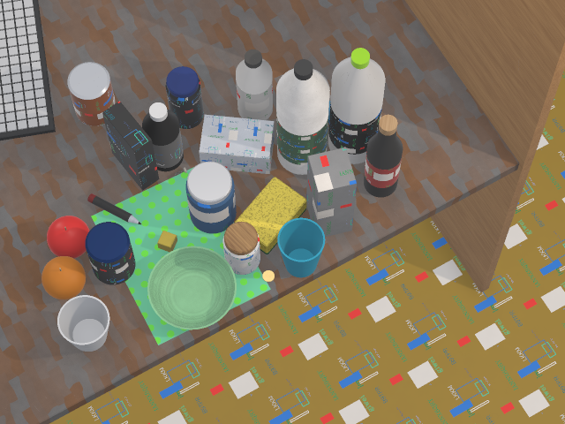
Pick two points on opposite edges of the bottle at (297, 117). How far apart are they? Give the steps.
Real size ~ 8.5 cm
Edges: (276, 117), (327, 117)
Size in the image = 327 - 276 = 51 px
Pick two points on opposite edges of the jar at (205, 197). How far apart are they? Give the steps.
Real size ~ 7.7 cm
Edges: (188, 200), (234, 194)
Size in the image = sqrt((234 - 188)**2 + (200 - 194)**2) = 46 px
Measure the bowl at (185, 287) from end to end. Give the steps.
Real size ~ 14.9 cm
Edges: (147, 287), (236, 287)
Size in the image = 236 - 147 = 89 px
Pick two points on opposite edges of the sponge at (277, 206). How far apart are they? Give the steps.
Real size ~ 9.6 cm
Edges: (257, 231), (292, 190)
Size in the image = sqrt((292 - 257)**2 + (231 - 190)**2) = 54 px
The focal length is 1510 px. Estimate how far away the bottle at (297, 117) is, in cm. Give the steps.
Depth = focal length * real size / size in the image = 1510 * 8.5 / 51 = 251.7 cm
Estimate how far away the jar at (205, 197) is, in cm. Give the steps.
Depth = focal length * real size / size in the image = 1510 * 7.7 / 46 = 252.8 cm
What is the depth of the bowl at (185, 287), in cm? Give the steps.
Depth = focal length * real size / size in the image = 1510 * 14.9 / 89 = 252.8 cm
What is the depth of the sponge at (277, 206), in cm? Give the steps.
Depth = focal length * real size / size in the image = 1510 * 9.6 / 54 = 268.4 cm
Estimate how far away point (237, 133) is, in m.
2.629
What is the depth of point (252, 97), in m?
2.618
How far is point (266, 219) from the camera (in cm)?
259.1
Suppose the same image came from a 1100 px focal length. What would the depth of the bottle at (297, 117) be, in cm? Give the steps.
Depth = focal length * real size / size in the image = 1100 * 8.5 / 51 = 183.3 cm
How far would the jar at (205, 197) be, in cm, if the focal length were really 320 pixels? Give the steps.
Depth = focal length * real size / size in the image = 320 * 7.7 / 46 = 53.6 cm
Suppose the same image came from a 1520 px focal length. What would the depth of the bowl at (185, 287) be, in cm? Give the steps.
Depth = focal length * real size / size in the image = 1520 * 14.9 / 89 = 254.5 cm
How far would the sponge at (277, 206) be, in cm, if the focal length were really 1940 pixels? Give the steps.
Depth = focal length * real size / size in the image = 1940 * 9.6 / 54 = 344.9 cm
